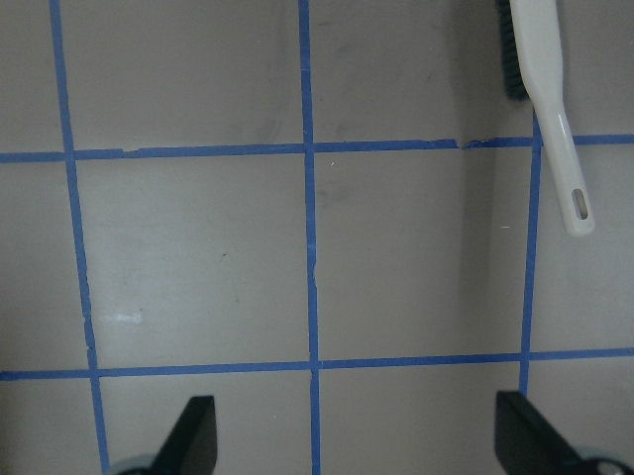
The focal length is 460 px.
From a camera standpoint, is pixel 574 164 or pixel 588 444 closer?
pixel 574 164

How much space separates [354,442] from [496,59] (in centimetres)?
44.6

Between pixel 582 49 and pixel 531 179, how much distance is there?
13.8 centimetres

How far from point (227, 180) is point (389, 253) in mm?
188

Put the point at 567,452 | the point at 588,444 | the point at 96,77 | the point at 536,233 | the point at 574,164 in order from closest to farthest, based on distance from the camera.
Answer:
the point at 567,452
the point at 574,164
the point at 96,77
the point at 536,233
the point at 588,444

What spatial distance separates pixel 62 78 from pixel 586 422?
68.5 cm

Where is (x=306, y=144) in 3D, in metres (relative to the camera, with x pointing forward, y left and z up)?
(0.471, 0.017, 0.092)

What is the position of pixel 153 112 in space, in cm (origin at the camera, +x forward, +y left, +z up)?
(46.1, 17.1, 12.3)

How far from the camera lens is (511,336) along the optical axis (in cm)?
51.4

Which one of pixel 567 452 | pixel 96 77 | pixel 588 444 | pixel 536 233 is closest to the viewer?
pixel 567 452

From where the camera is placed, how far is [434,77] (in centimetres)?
46.3

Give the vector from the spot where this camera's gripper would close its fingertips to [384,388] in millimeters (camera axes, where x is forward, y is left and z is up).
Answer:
(360, -59, -115)

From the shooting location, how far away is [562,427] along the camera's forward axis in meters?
0.535

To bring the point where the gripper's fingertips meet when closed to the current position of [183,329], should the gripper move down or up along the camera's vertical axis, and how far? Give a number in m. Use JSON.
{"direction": "down", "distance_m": 0.044}

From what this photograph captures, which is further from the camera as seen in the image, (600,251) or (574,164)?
(600,251)

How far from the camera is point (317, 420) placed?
524 mm

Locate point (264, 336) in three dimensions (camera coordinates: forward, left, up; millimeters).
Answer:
(505, 64, -113)

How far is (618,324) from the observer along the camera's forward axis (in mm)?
515

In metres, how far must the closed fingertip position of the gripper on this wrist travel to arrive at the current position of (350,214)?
0.335

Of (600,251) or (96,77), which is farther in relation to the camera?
(600,251)

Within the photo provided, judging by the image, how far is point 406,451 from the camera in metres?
0.534

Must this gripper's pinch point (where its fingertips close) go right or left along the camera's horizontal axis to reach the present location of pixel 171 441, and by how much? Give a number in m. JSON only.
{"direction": "left", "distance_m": 0.049}

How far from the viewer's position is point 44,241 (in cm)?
47.9

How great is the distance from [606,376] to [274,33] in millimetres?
527

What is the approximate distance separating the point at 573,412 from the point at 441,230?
0.272 meters

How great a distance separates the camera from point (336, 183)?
0.479 m

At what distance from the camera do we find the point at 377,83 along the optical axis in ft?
1.518
